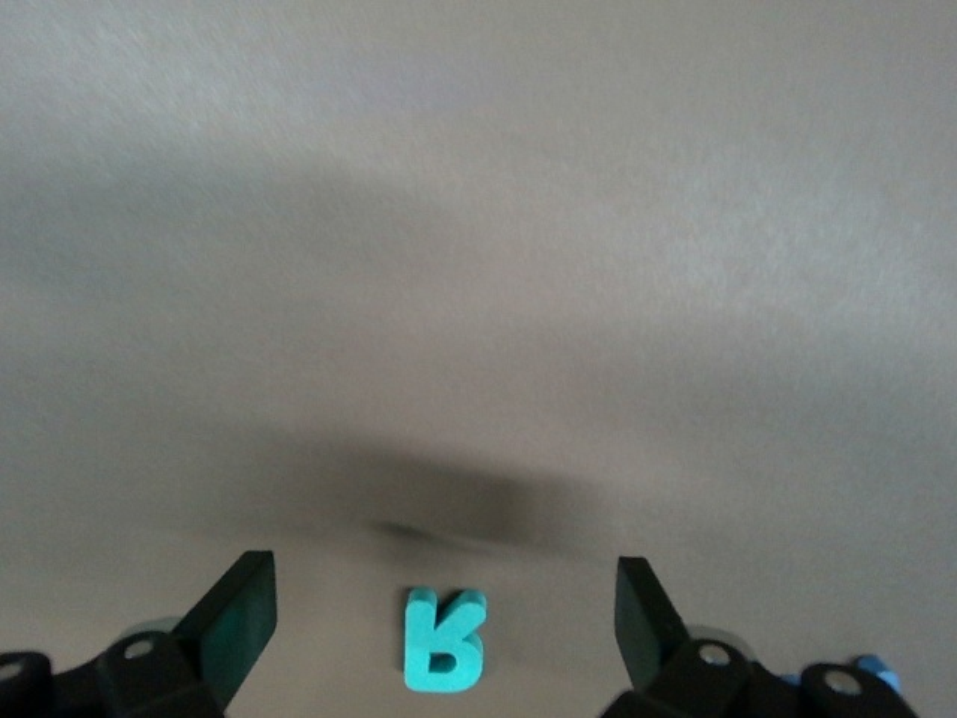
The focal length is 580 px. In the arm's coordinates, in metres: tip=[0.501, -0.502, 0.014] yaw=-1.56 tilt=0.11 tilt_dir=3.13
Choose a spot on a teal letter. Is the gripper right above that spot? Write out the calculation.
Teal letter: at (443, 639)
Spot straight below the gripper: (451, 546)
Gap right in the image ≈ -0.003 m
Gap up in the image ≈ -0.028 m
Image right, in the arm's axes = (cos(yaw), sin(yaw)) = (cos(-1.56), sin(-1.56)) = (0.011, -1.000)
Image up, in the arm's axes = (-sin(yaw), cos(yaw)) = (1.000, 0.011)
Move = gap right × image right + gap up × image up = -0.003 × (0.011, -1.000) + (-0.028) × (1.000, 0.011) = (-0.028, 0.003) m
Goal = tip + move = (0.501, -0.502) + (-0.028, 0.003) = (0.473, -0.499) m
Length of the move = √((-0.028)² + 0.003²) = 0.028 m
Lined up (within 0.02 m)? 0.028 ≥ 0.02, so no
